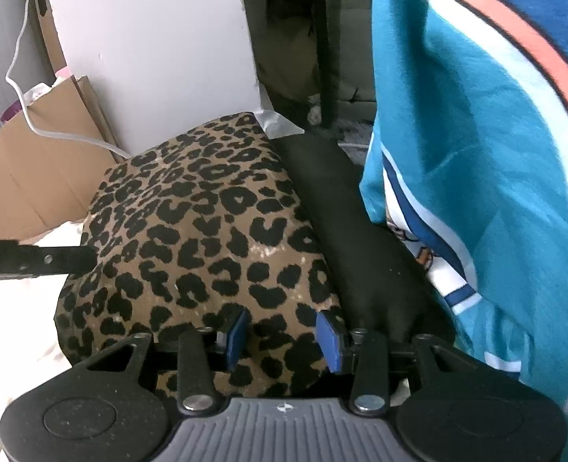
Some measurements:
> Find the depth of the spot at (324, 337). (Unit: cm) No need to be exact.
11 cm.
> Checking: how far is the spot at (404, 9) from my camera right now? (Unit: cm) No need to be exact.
7 cm.
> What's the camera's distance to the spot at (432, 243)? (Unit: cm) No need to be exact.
13 cm.
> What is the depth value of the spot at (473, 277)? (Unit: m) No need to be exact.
0.13 m.
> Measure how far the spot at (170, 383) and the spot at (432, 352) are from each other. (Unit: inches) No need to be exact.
5 in.
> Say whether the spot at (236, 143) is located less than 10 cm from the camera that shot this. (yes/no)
No.
